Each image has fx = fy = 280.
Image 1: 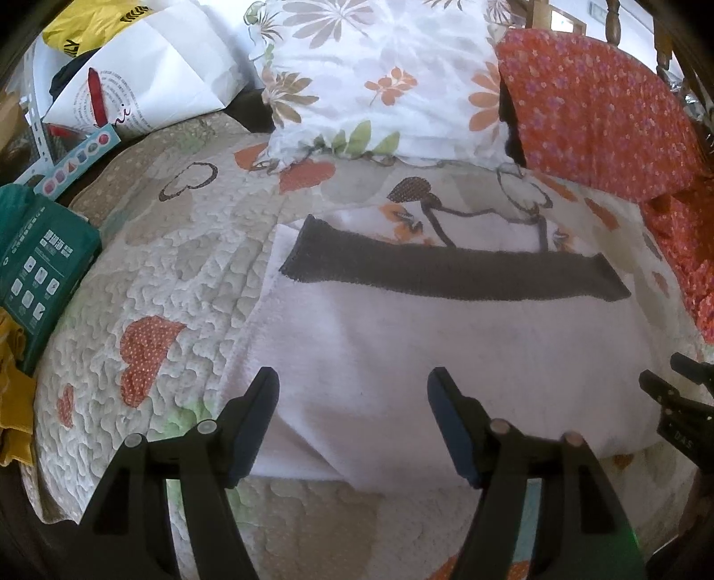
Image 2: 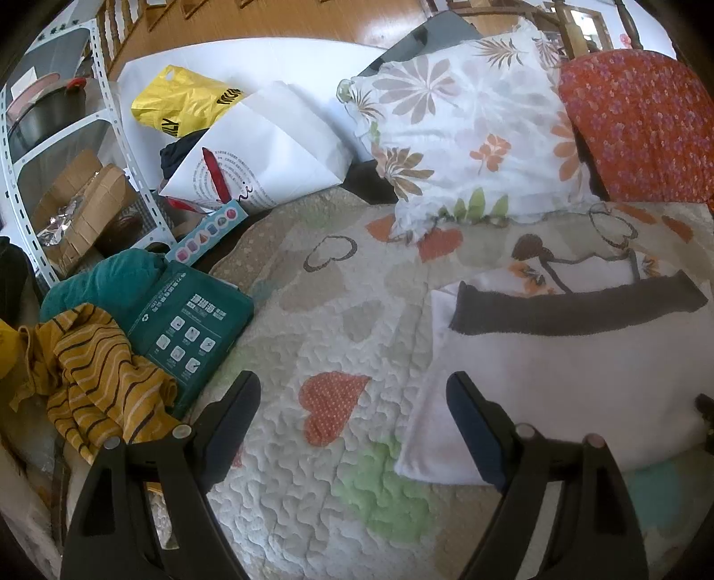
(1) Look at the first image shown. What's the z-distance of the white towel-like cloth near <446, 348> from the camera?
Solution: 0.192 metres
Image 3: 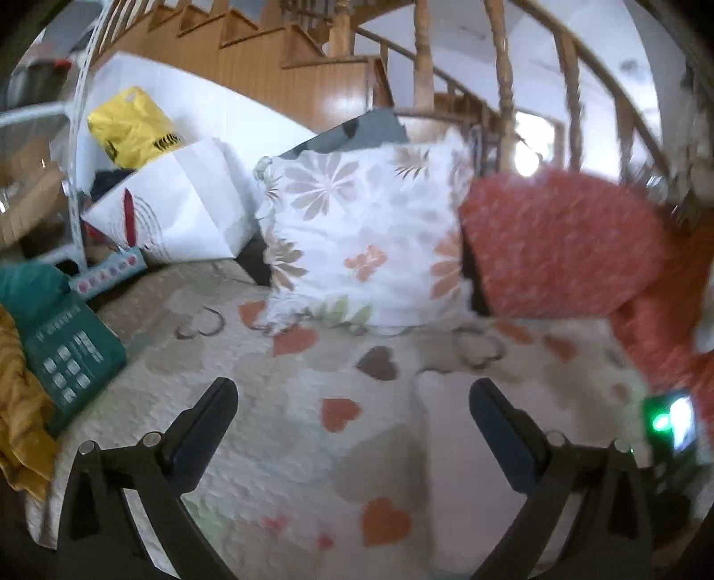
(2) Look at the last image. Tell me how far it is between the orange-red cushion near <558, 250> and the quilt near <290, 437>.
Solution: 0.655 metres
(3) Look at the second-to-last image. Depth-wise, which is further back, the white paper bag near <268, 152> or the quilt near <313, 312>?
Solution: the white paper bag
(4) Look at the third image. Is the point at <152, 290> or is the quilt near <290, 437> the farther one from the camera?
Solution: the point at <152, 290>
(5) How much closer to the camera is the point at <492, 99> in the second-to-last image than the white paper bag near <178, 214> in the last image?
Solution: 0.198 metres
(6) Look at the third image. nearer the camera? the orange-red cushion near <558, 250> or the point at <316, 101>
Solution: the orange-red cushion near <558, 250>
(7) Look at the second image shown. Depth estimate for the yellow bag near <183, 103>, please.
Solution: 0.436 metres
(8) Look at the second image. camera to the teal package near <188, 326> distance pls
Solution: 0.368 metres
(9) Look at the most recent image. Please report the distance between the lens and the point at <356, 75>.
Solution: 0.544 metres
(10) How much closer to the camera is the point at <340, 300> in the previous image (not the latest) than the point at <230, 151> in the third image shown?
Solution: 0.267 metres
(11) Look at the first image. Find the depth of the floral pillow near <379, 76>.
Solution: 0.316 metres
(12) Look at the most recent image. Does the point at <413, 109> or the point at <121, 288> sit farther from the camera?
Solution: the point at <413, 109>
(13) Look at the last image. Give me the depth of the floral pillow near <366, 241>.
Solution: 0.509 metres
